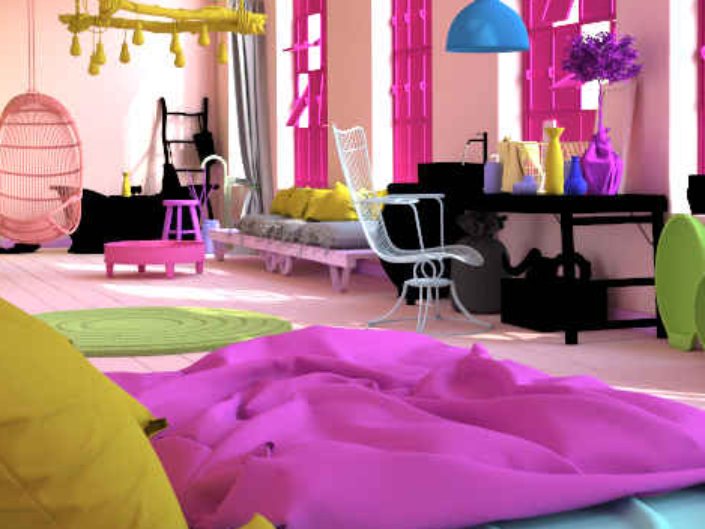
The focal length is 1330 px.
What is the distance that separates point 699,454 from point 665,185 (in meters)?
4.51

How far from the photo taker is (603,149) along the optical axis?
298 inches

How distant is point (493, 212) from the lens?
8811 mm

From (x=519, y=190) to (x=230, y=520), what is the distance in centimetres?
553

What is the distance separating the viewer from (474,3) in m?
8.08

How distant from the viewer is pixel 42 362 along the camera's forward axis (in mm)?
2420

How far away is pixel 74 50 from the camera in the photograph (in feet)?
38.1

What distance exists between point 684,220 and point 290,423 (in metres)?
4.31

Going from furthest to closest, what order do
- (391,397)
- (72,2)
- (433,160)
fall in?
(72,2) → (433,160) → (391,397)

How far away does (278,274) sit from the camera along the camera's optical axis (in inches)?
465

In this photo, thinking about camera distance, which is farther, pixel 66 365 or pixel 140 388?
pixel 140 388

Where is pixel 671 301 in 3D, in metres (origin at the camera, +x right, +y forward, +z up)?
(1.74, 7.30, -0.20)

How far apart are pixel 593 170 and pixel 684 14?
1.03m

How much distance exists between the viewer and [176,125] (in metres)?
15.8

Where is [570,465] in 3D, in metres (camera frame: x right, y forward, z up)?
(0.50, 3.06, -0.46)

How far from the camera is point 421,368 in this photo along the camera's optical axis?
396 centimetres

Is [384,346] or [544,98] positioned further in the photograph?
[544,98]

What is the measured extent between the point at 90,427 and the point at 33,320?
1.17ft

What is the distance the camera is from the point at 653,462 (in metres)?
3.19

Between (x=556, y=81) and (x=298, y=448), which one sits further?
(x=556, y=81)

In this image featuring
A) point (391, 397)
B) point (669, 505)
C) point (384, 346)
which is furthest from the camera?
point (384, 346)

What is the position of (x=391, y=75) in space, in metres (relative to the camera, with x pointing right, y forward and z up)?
(0.34, 11.59, 1.65)

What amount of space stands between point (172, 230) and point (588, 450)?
464 inches
